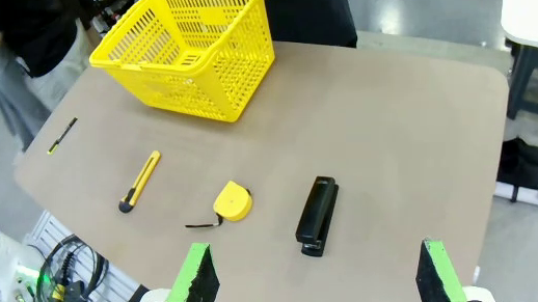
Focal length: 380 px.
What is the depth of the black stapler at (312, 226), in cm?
56.5
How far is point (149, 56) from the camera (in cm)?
82.9
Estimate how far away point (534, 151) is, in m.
1.413
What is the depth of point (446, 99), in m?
0.643
